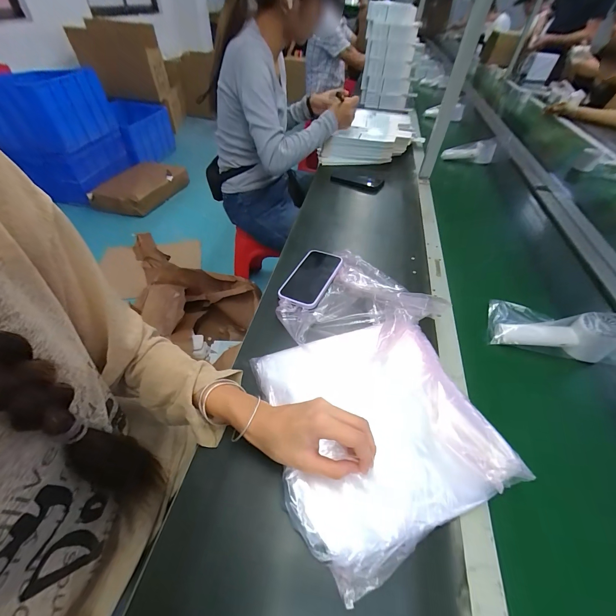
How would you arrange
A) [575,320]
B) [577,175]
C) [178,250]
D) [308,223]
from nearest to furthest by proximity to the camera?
[575,320] < [308,223] < [577,175] < [178,250]

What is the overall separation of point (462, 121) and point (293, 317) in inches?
52.16

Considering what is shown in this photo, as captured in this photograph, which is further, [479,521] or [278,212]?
[278,212]

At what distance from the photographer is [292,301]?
50.4cm

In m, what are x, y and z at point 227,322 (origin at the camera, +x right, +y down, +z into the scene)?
(-0.355, 0.062, 1.263)

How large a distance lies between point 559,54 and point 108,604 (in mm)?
2977

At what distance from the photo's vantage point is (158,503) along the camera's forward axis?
40.3 cm

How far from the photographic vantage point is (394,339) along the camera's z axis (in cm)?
38.8

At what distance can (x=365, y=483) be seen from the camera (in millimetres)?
305

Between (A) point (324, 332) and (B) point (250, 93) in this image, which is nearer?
(A) point (324, 332)

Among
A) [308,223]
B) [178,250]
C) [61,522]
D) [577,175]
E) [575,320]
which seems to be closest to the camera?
[61,522]

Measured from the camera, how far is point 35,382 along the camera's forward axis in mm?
204

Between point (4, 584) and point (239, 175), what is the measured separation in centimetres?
97.4

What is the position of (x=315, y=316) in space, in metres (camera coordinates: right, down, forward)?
(0.012, 0.014, 0.485)

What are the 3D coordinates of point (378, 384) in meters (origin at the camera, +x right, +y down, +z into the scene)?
(0.091, 0.099, 0.370)

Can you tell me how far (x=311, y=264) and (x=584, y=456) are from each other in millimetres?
542

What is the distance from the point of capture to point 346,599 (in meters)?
0.263

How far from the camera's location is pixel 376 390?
366 mm

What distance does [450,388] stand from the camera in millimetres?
362

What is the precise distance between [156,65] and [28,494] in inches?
111.05

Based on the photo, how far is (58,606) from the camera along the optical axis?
26.6cm

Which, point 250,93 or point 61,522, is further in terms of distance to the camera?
point 250,93

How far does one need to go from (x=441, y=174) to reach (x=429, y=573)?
111.4 cm
